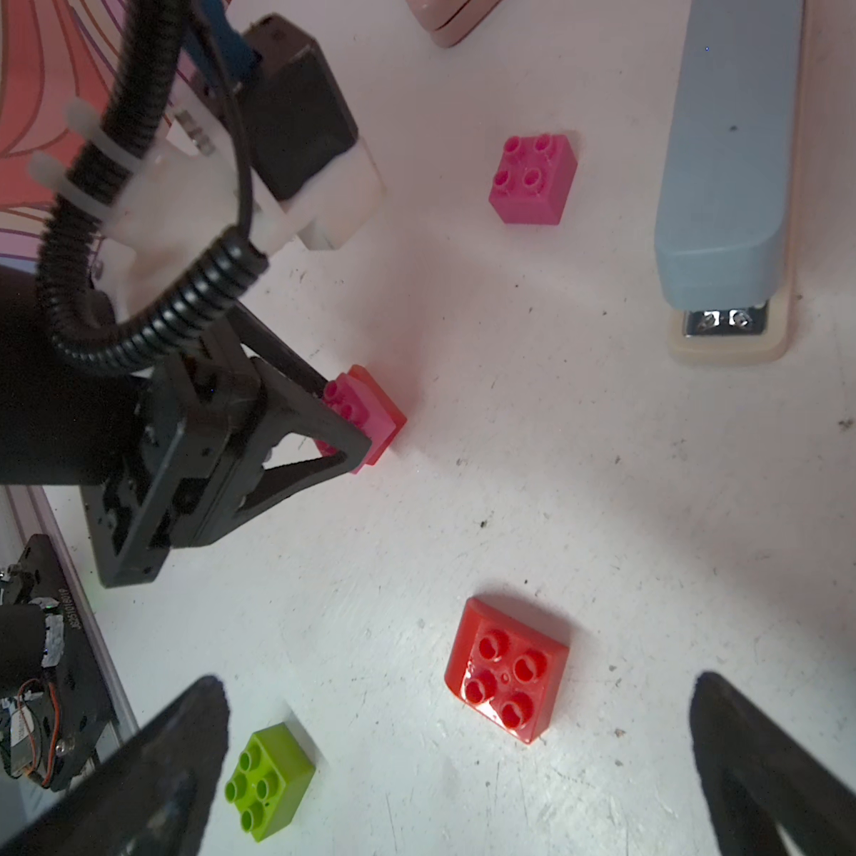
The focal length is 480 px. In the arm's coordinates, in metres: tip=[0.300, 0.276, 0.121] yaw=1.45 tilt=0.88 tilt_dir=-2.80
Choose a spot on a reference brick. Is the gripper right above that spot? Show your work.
Reference brick: pixel (390, 415)
Where the gripper would land: (600, 647)
Gap right in the image ≈ -0.095 m
Gap up in the image ≈ 0.098 m
Image right, in the arm's axes = (cos(yaw), sin(yaw)) = (cos(1.45), sin(1.45)) = (0.121, 0.993)
Image up, in the arm's axes = (-sin(yaw), cos(yaw)) = (-0.993, 0.121)
Move = gap right · image right + gap up · image up = -0.095 · (0.121, 0.993) + 0.098 · (-0.993, 0.121) = (-0.109, -0.082) m
New position = tip + move = (0.300, 0.276) + (-0.109, -0.082) = (0.191, 0.194) m
Length of the move = √((-0.109)² + (-0.082)²) = 0.136 m
Lined up (within 0.02 m)? 0.136 ≥ 0.02, so no
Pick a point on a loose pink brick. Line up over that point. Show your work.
Loose pink brick: pixel (533, 178)
Where the gripper would land: (600, 647)
Gap right in the image ≈ -0.012 m
Gap up in the image ≈ 0.195 m
Image right, in the arm's axes = (cos(yaw), sin(yaw)) = (cos(1.45), sin(1.45)) = (0.121, 0.993)
Image up, in the arm's axes = (-sin(yaw), cos(yaw)) = (-0.993, 0.121)
Move = gap right · image right + gap up · image up = -0.012 · (0.121, 0.993) + 0.195 · (-0.993, 0.121) = (-0.195, 0.012) m
New position = tip + move = (0.300, 0.276) + (-0.195, 0.012) = (0.105, 0.288) m
Length of the move = √((-0.195)² + 0.012²) = 0.195 m
Lined up before moving (within 0.02 m)? 0.195 ≥ 0.02, so no
